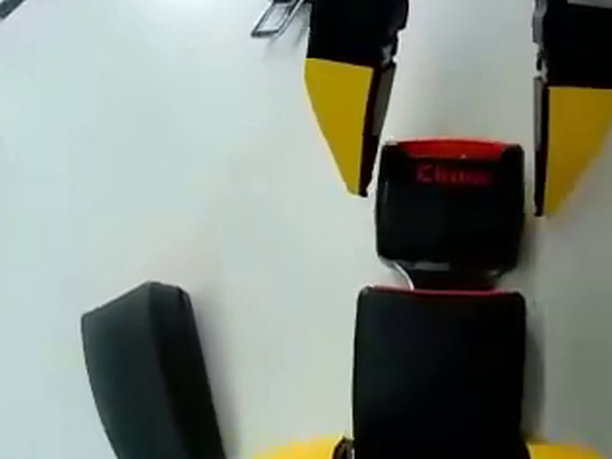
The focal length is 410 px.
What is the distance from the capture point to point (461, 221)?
123mm

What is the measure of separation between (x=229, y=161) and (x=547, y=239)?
0.145 m

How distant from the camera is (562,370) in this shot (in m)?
0.115

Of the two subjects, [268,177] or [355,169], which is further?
[268,177]

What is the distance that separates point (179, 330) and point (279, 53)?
0.488 feet

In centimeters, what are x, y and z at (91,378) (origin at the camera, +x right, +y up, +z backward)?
(-9.5, -5.9, -15.0)

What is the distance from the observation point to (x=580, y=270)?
0.404 feet

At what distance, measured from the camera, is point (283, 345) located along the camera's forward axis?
0.509 ft

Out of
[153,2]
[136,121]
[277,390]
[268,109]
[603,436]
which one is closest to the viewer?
[603,436]

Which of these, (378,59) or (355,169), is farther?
(355,169)

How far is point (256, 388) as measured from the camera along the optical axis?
15.3 centimetres

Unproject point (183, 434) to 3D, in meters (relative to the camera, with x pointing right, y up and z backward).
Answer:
(-0.051, -0.075, -0.137)

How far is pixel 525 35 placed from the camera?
0.540ft

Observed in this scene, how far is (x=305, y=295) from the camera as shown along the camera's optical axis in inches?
6.24

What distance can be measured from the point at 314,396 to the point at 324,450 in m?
0.051

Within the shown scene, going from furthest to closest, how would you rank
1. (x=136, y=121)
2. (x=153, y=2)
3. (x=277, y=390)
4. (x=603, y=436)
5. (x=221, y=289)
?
1. (x=153, y=2)
2. (x=136, y=121)
3. (x=221, y=289)
4. (x=277, y=390)
5. (x=603, y=436)

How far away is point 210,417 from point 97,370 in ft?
0.169

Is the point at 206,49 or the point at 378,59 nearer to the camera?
the point at 378,59

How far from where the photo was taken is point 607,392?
10.5 cm

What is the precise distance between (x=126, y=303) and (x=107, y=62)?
0.223m

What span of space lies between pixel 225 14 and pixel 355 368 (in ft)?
0.779

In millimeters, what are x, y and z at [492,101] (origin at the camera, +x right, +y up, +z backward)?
(78, 57, -158)

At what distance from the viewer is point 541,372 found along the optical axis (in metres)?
0.117
